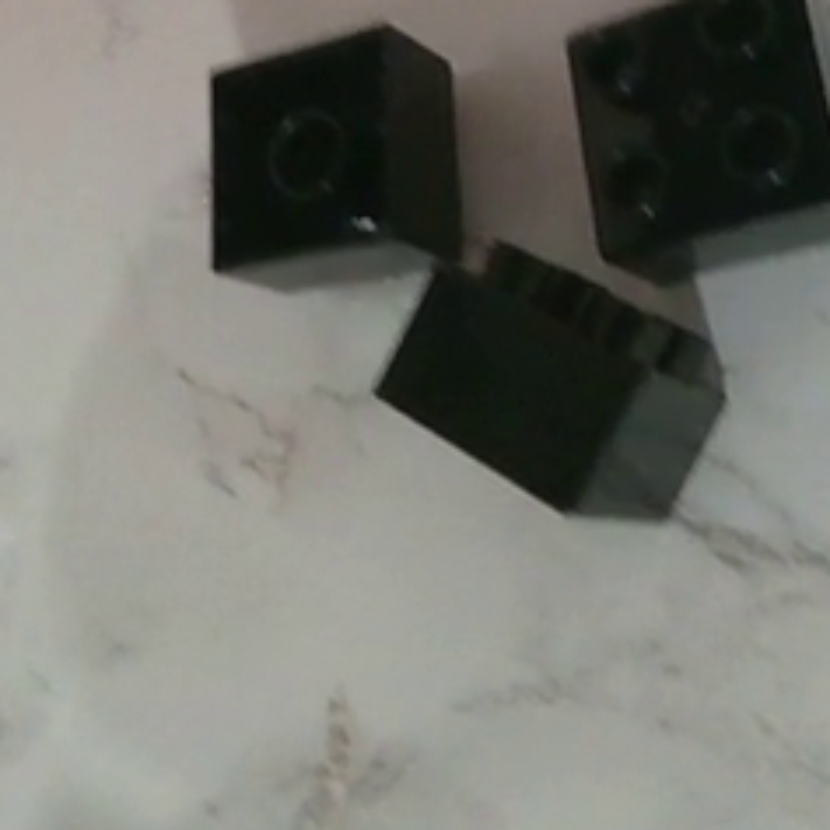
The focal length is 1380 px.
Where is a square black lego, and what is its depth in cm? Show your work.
Location: (330, 134)
Endpoints: (215, 166), (456, 149)
Size in the image = sqrt((456 - 215)**2 + (166 - 149)**2) = 242 px
Physical size ~ 3.5 cm
Distance from the camera = focal length * physical size / size in the image = 1380 * 3.5 / 242 = 20.0 cm
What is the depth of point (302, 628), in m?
0.21
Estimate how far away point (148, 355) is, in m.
0.23
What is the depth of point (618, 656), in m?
0.18
